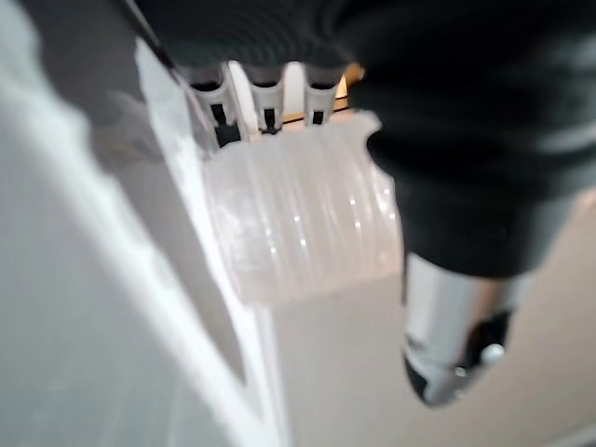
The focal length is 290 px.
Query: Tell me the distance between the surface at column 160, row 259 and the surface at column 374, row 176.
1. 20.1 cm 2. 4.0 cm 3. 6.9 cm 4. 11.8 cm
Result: 3.
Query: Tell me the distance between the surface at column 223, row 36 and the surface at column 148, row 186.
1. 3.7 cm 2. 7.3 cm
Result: 1.
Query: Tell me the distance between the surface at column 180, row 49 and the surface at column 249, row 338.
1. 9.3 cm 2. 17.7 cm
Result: 1.
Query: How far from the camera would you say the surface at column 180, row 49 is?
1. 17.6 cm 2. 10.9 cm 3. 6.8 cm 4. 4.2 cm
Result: 3.
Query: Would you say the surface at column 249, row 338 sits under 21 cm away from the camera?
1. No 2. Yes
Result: 2.
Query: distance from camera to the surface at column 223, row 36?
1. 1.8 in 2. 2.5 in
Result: 2.
